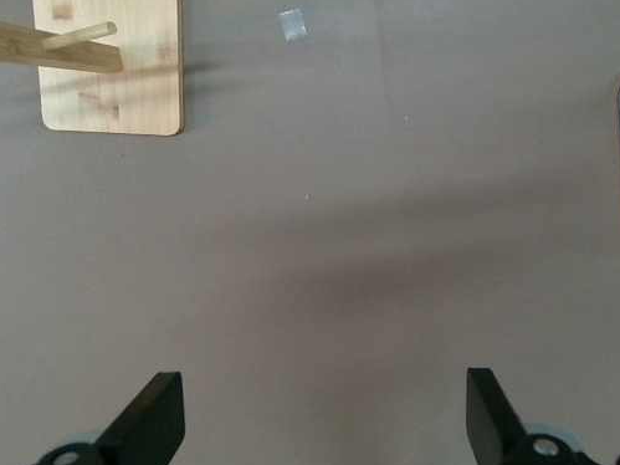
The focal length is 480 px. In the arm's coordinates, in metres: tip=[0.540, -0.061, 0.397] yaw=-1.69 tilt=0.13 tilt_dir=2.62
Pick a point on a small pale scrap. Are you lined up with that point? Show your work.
Small pale scrap: at (292, 20)
Going straight down, the gripper lands at: (366, 181)
Gap right in the picture: about -0.078 m
Gap up in the picture: about 0.179 m
Picture right, in the arm's axes = (cos(yaw), sin(yaw)) = (cos(-1.69), sin(-1.69)) = (-0.119, -0.993)
Picture up, in the arm's axes = (-sin(yaw), cos(yaw)) = (0.993, -0.119)
Move = gap right * picture right + gap up * picture up = -0.078 * (-0.119, -0.993) + 0.179 * (0.993, -0.119) = (0.187, 0.056) m
New position = tip + move = (0.540, -0.061) + (0.187, 0.056) = (0.727, -0.005) m
Length of the move = sqrt(0.187^2 + 0.056^2) = 0.195 m
Lined up (within 0.02 m)? 0.195 >= 0.02, so no
